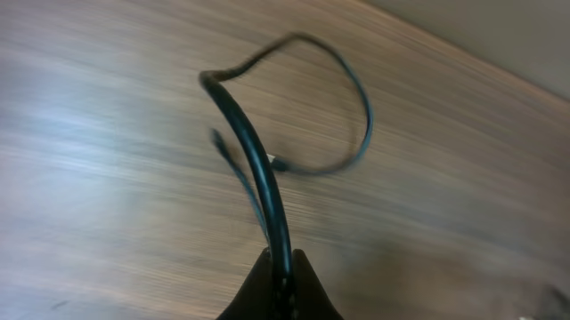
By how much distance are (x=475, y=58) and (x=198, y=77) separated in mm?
350

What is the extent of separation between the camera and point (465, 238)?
13.80 inches

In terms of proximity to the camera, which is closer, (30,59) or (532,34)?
(30,59)

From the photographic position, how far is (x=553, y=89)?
403 millimetres

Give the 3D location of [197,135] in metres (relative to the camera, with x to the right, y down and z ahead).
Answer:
(-0.086, -0.025, 0.281)

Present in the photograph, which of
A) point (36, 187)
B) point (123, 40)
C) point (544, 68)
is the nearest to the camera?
point (36, 187)

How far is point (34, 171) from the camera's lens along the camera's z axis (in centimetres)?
24.5

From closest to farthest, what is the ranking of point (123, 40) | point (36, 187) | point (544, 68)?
point (36, 187) → point (123, 40) → point (544, 68)

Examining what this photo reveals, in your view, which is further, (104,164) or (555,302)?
(555,302)

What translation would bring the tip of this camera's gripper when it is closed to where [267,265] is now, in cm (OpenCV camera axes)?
(-0.4, -0.5, -1.7)

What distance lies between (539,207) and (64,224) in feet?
1.805

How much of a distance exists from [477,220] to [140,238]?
38.5 centimetres

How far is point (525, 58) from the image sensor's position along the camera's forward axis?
364mm

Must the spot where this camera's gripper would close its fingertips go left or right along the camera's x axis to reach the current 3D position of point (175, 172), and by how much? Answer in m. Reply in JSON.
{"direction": "left", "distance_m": 0.103}

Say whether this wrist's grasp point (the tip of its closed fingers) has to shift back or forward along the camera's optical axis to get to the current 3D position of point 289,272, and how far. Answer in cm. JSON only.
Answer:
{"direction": "back", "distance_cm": 2.0}

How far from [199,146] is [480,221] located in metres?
0.349

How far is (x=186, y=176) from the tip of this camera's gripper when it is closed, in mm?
204

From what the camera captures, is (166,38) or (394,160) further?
(394,160)

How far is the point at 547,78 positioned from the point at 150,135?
0.503 metres

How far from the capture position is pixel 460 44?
369mm

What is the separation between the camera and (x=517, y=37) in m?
0.335

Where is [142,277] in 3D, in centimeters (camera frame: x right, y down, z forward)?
(-12.9, 10.6, 26.0)

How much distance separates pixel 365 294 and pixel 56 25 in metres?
0.401

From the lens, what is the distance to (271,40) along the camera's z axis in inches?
12.05

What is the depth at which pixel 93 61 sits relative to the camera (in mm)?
262

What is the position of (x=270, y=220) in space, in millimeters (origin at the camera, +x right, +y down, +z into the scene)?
(-4, 16, 80)

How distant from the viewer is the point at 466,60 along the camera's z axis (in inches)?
14.57
